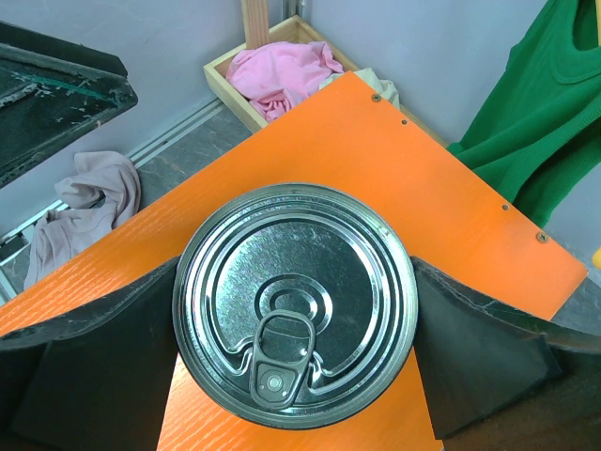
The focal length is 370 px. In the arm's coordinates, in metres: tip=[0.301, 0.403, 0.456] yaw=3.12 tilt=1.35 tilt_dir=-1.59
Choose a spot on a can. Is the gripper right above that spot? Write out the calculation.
Can: pixel (295, 293)
Where the gripper would land: (295, 268)
Offset right in the image ≈ -0.001 m
Offset up in the image ≈ -0.018 m
Image right, in the arm's axes = (cos(yaw), sin(yaw)) = (cos(3.12), sin(3.12)) = (-1.000, 0.022)
Image up, in the arm's axes = (-sin(yaw), cos(yaw)) = (-0.022, -1.000)
Move = offset right × image right + offset up × image up = -0.001 × (-1.000, 0.022) + (-0.018) × (-0.022, -1.000) = (0.001, 0.018) m
Goal = tip + move = (0.301, 0.403) + (0.001, 0.018) = (0.302, 0.421) m
Length of the move = √(0.001² + 0.018²) = 0.018 m
Lined up (within 0.02 m)? 0.018 < 0.02, so yes
